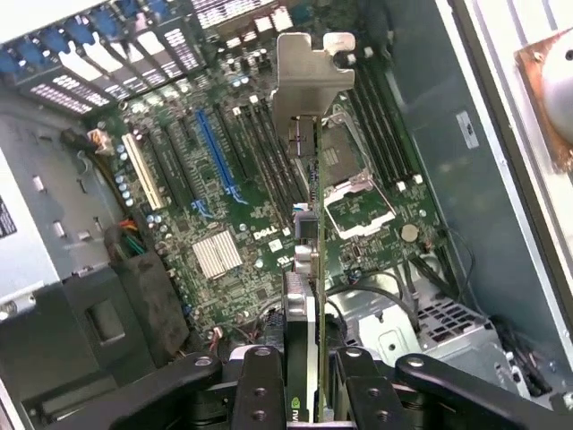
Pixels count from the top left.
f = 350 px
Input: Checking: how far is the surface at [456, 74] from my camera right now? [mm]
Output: It's roughly 261 millimetres from the lens.
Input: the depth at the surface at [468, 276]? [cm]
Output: 38.1 centimetres.
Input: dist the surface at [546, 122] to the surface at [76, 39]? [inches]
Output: The distance is about 19.5 inches.
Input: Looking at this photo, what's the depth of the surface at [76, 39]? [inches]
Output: About 10.7 inches.
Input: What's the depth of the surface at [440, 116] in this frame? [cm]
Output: 31.8 centimetres or so.
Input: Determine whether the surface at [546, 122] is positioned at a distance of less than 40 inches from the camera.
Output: Yep.
